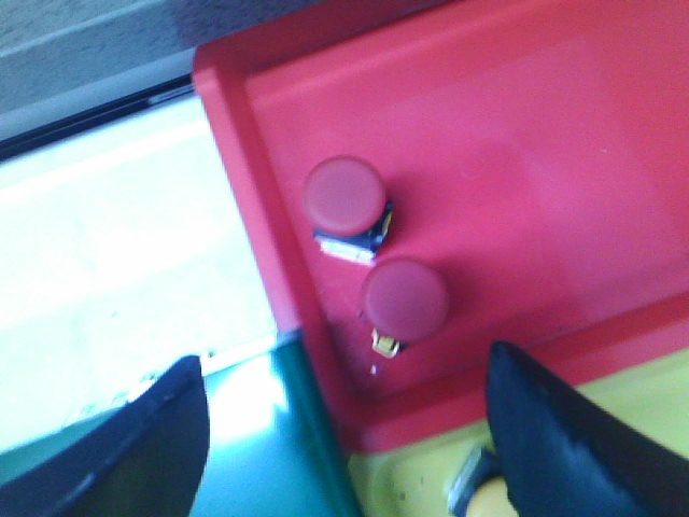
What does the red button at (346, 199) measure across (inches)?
About 1.4 inches, judging by the image.
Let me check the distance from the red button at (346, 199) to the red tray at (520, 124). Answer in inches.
I get 5.5 inches.
